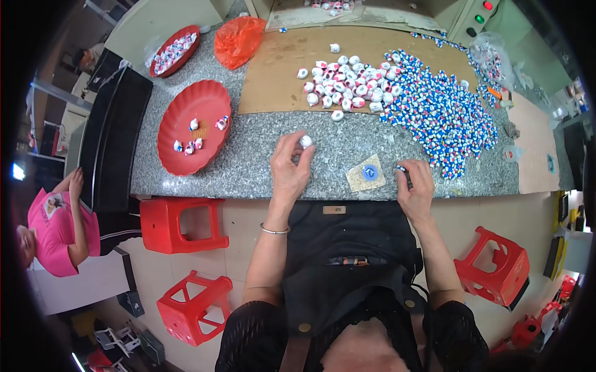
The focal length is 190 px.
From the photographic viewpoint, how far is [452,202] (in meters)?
0.941

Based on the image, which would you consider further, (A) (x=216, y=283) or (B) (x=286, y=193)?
(A) (x=216, y=283)

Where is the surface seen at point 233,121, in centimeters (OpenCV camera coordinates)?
(-17.2, -14.8, 41.0)

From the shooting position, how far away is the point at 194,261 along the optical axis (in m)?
1.188

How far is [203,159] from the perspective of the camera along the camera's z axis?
42.0 cm

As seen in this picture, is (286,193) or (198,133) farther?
(198,133)

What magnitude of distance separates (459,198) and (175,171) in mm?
1396

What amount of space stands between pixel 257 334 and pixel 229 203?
1106 millimetres

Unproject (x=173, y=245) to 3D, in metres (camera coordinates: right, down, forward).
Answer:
(-0.647, 0.297, 0.731)

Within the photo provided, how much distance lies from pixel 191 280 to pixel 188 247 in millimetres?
435

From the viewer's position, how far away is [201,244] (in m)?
0.937

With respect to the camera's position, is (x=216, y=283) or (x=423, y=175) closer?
(x=423, y=175)

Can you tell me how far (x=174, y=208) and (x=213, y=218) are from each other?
11.88 inches

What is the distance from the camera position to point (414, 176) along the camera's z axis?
30.1cm

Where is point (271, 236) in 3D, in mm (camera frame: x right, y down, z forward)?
(-65, 97, 344)

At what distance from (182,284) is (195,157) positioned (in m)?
1.210

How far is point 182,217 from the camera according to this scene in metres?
1.122

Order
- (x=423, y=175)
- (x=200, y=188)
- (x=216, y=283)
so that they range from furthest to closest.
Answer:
(x=216, y=283) → (x=200, y=188) → (x=423, y=175)

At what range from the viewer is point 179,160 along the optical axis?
0.403 m

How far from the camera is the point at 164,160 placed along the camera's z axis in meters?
0.385

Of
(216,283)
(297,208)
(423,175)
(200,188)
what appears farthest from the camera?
(216,283)

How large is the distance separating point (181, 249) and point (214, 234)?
0.876 ft

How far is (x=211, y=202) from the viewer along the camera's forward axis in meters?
1.046
